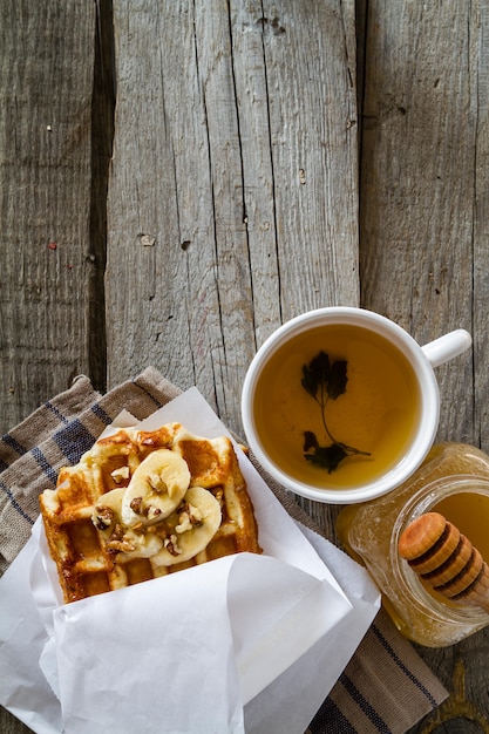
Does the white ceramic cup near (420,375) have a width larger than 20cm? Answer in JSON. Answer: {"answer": false}
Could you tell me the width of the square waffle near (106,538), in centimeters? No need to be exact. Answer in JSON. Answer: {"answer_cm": 10}
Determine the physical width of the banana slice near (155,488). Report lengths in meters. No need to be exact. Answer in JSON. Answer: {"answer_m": 0.03}
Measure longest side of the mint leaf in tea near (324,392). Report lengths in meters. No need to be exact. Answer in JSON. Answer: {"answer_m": 0.06}
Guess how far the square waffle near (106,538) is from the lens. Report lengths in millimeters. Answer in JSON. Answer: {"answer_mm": 550}
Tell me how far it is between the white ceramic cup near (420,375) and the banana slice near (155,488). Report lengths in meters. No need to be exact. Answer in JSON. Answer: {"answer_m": 0.14}
